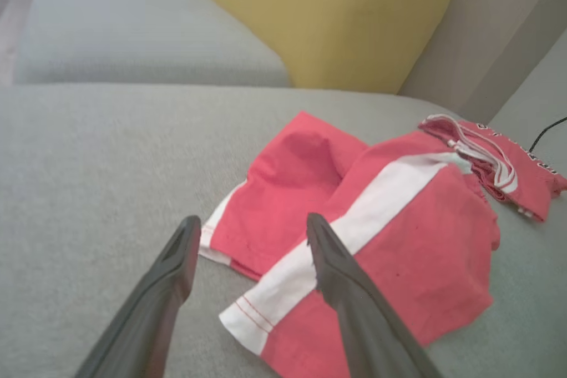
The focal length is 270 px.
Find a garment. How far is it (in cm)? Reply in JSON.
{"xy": [502, 160], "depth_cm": 35.6}
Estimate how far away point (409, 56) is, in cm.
67.8
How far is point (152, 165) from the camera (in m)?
0.24
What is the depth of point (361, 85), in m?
0.68
